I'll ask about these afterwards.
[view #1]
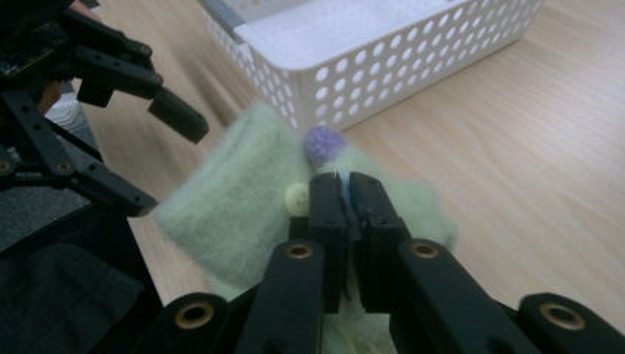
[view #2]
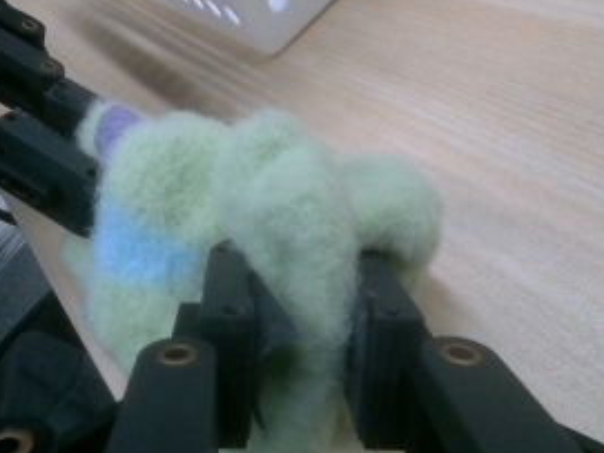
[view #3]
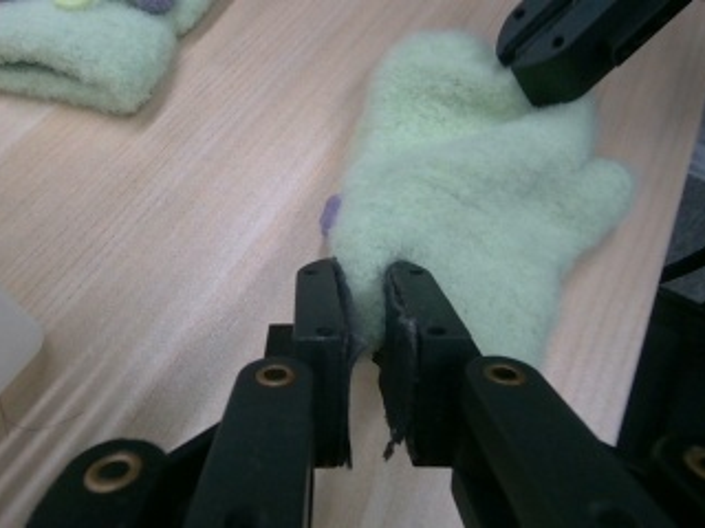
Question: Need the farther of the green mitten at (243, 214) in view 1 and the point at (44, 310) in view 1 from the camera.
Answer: point at (44, 310) in view 1

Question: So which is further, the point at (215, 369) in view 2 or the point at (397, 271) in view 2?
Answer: point at (397, 271) in view 2

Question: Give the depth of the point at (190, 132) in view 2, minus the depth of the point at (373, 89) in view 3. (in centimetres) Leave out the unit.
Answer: -4.6

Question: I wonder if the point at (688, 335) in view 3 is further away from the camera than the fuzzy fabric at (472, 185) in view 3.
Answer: Yes

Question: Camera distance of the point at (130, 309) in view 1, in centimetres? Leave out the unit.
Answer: 27.3

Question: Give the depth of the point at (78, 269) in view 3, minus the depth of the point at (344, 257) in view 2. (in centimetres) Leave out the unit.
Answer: 4.1

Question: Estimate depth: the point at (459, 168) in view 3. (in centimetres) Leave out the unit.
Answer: 10.9

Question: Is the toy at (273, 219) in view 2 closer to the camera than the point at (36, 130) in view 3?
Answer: Yes

